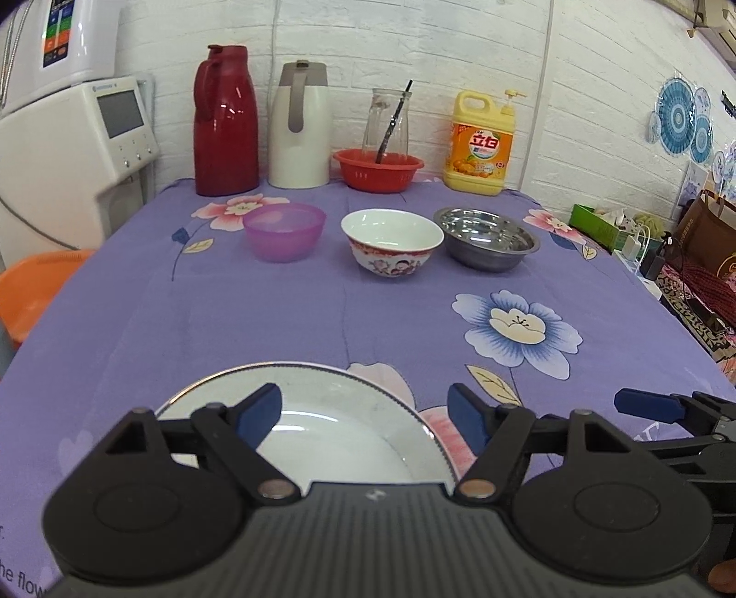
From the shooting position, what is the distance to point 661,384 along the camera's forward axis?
0.873 feet

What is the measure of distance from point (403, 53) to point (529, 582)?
839 millimetres

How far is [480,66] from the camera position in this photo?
0.650 meters

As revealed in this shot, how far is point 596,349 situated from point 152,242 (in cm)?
56.5

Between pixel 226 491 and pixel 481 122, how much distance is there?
0.765 m

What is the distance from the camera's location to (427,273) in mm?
396

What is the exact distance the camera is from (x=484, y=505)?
55mm

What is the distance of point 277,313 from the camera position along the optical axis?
1.002 ft

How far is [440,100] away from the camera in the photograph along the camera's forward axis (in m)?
0.695

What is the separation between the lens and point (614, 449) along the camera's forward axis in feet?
0.226

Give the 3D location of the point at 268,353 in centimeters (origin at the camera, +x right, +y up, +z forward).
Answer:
(-8.9, -3.8, 26.4)

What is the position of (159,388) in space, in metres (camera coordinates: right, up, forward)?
(-0.166, -0.062, 0.215)

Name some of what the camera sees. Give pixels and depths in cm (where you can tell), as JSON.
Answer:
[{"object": "porcelain bowl", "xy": [392, 243]}, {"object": "glass jug", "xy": [385, 121]}, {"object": "red thermos", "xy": [226, 120], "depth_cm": 51.4}, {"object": "table", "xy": [276, 322], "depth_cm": 29.5}, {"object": "detergent bottle", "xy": [483, 143], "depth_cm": 66.2}, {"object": "steel bowl", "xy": [486, 238]}]

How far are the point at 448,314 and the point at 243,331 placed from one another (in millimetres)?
193

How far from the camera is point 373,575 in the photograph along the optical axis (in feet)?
0.129

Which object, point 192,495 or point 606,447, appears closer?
point 192,495

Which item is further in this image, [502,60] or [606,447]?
[502,60]

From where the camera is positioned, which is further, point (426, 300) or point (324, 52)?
point (324, 52)
